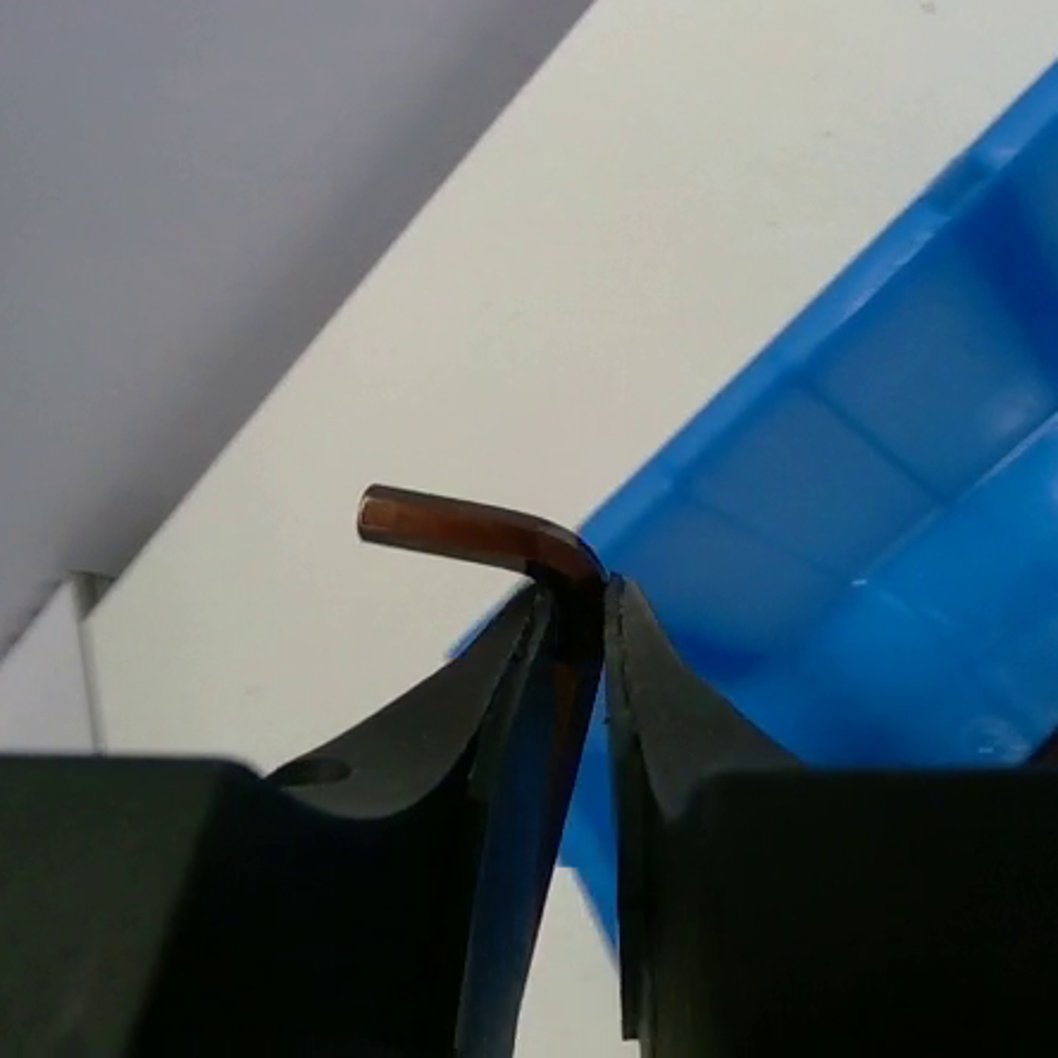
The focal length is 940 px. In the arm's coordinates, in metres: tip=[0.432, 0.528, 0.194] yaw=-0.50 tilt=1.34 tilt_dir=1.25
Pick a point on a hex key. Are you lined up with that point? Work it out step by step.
Hex key: pixel (442, 520)
Where the gripper would land if lowered vertically: (580, 604)
Gap right in the picture ≈ 0.000 m
Gap up in the picture ≈ 0.004 m
Picture right, in the arm's axes = (cos(yaw), sin(yaw)) = (cos(-0.50), sin(-0.50)) = (0.878, -0.479)
Picture up, in the arm's axes = (-sin(yaw), cos(yaw)) = (0.479, 0.878)
Move = gap right × picture right + gap up × picture up = 0.000 × (0.878, -0.479) + 0.004 × (0.479, 0.878) = (0.002, 0.004) m
Goal = tip + move = (0.432, 0.528) + (0.002, 0.004) = (0.434, 0.532) m
Distance to move = √(0.002² + 0.004²) = 0.004 m
Lined up (within 0.02 m)? 0.004 < 0.02, so yes
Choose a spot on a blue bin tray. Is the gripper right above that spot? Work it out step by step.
Blue bin tray: pixel (859, 427)
Where the gripper would land if lowered vertically: (580, 604)
Gap right in the picture ≈ 0.017 m
Gap up in the picture ≈ 0.062 m
Picture right, in the arm's axes = (cos(yaw), sin(yaw)) = (cos(-0.50), sin(-0.50)) = (0.878, -0.479)
Picture up, in the arm's axes = (-sin(yaw), cos(yaw)) = (0.479, 0.878)
Move = gap right × picture right + gap up × picture up = 0.017 × (0.878, -0.479) + 0.062 × (0.479, 0.878) = (0.045, 0.046) m
Goal = tip + move = (0.432, 0.528) + (0.045, 0.046) = (0.477, 0.574) m
Distance to move = √(0.045² + 0.046²) = 0.064 m
Lined up (within 0.02 m)? 0.064 ≥ 0.02, so no
